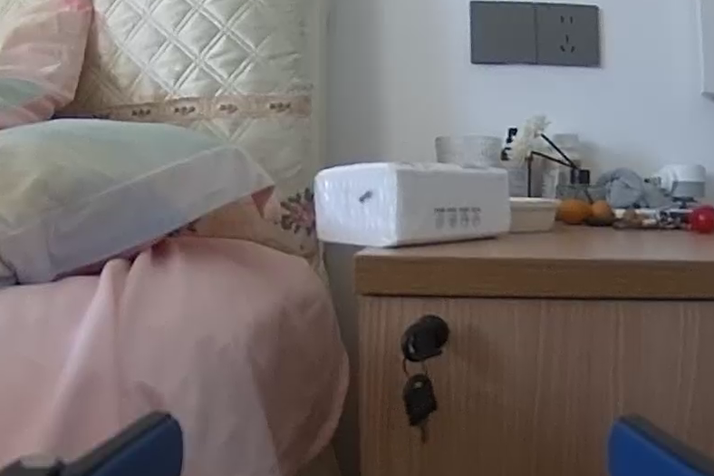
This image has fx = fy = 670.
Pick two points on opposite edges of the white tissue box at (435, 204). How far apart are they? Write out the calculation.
Physical size ≈ 15.6 cm
Opposite edges: (315, 204), (509, 204)
Size in the image = 509 - 315 = 194 px
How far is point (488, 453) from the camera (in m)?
0.43
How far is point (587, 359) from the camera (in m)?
0.42
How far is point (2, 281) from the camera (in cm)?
37.2
